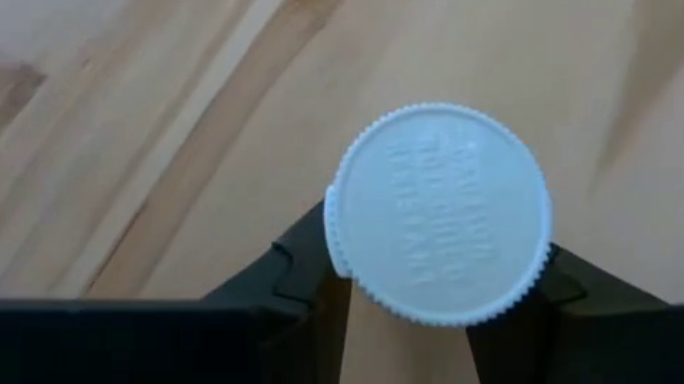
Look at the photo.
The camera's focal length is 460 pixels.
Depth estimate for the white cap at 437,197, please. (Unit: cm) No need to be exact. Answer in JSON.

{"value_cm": 6}

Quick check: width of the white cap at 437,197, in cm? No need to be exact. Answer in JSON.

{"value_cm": 3}

